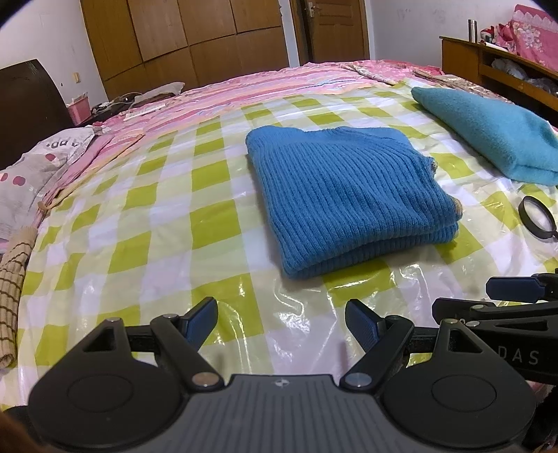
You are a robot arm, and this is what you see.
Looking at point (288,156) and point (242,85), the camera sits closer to point (288,156).
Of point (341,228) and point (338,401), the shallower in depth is point (338,401).
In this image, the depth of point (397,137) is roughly 10.4 in.
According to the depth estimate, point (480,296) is 6.7 in from the camera.
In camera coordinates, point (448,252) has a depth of 8.0 in.
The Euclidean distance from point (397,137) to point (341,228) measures 6.2 in.
